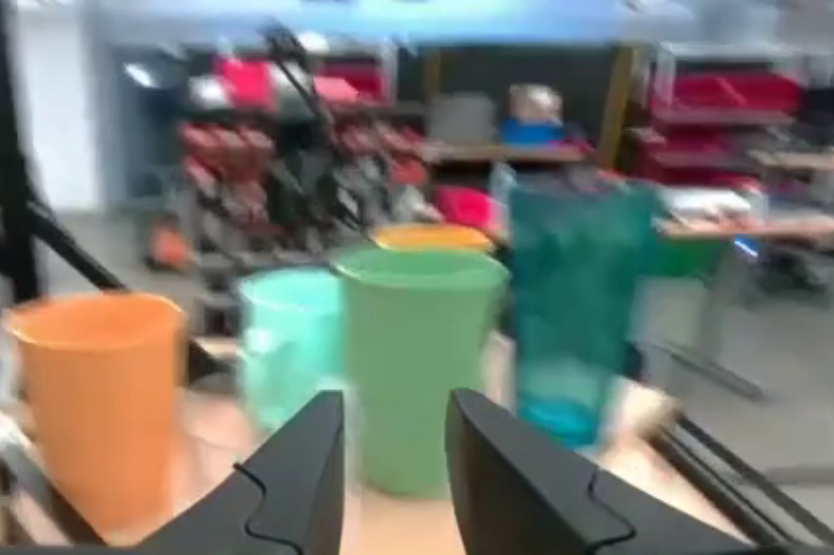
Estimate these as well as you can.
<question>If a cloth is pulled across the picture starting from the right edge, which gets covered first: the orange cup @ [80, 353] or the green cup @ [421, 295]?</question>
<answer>the green cup</answer>
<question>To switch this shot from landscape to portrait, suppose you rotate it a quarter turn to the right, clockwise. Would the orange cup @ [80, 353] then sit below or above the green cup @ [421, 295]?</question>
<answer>above</answer>
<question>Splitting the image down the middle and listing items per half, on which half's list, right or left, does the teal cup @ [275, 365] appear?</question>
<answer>left</answer>
